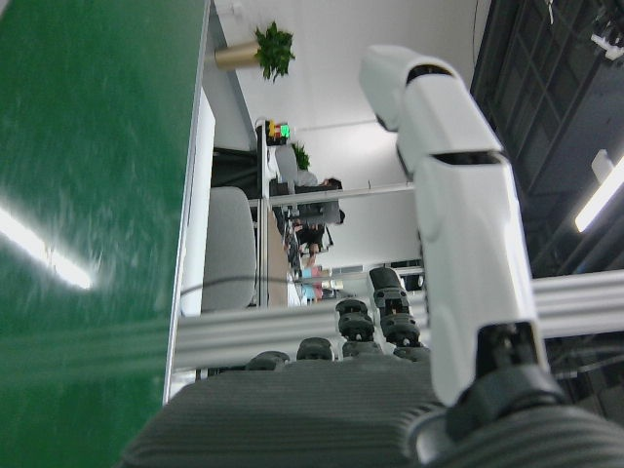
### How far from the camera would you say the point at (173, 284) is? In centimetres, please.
43.9cm

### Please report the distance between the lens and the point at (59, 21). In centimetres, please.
30.6cm

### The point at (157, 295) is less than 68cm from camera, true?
yep

